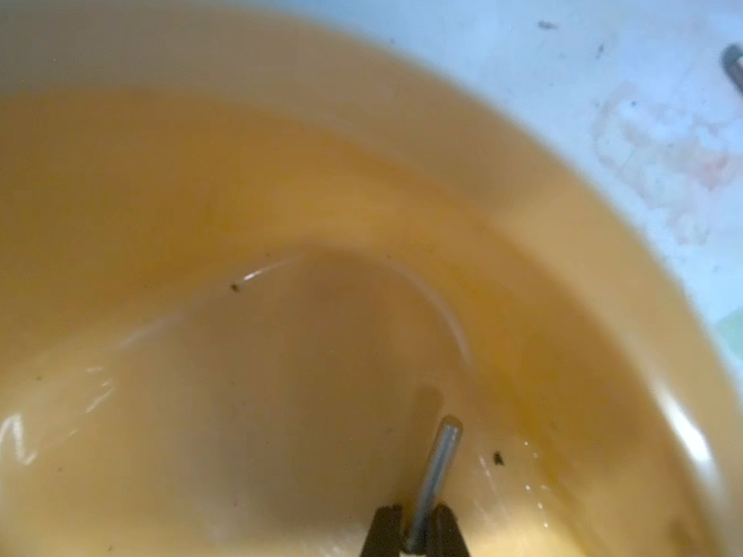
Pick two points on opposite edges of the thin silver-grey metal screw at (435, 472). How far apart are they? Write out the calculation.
Physical size ≈ 3.6 cm
Edge pixels: (410, 553), (454, 416)
Size in pixels = √((454 - 410)² + (553 - 416)²) = 144 px
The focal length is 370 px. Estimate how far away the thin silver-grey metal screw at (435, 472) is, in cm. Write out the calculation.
Distance = focal length × physical size / size in pixels = 370 × 3.6 / 144 = 9.2 cm
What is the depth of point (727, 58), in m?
0.08
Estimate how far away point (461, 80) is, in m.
0.08
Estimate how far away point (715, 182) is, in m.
0.08
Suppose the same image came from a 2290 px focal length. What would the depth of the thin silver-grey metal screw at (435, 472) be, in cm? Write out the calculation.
Distance = focal length × physical size / size in pixels = 2290 × 3.6 / 144 = 57.2 cm
